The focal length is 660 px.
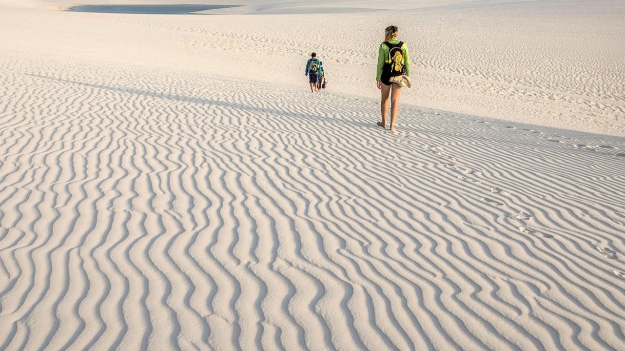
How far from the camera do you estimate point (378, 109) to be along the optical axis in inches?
525

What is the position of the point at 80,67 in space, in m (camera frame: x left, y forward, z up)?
(5.36, 15.91, 2.52)

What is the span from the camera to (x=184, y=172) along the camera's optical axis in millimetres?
6967

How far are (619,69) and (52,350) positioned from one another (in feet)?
71.1

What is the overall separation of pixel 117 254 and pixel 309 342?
5.72ft

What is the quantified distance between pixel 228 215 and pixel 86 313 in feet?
6.30

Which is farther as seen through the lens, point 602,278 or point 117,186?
point 117,186

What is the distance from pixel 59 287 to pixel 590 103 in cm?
1581

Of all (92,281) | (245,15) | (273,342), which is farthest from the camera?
(245,15)

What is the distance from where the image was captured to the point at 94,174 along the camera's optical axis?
22.1 feet

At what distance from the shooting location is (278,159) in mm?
7786

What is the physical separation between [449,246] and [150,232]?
7.32ft

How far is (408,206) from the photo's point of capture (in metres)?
6.03

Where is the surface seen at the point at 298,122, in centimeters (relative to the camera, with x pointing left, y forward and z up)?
(22, 1069, 86)

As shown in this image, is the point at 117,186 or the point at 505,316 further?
the point at 117,186

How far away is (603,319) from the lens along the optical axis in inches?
149

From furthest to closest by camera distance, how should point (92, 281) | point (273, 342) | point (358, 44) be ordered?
point (358, 44), point (92, 281), point (273, 342)

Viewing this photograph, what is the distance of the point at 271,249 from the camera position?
4.82 metres

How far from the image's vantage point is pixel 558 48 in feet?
83.2

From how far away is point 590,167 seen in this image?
8.19 metres

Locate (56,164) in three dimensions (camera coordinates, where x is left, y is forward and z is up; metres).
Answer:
(2.60, 7.09, 0.13)

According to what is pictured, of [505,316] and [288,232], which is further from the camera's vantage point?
[288,232]

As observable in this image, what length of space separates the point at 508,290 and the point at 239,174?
11.6 feet
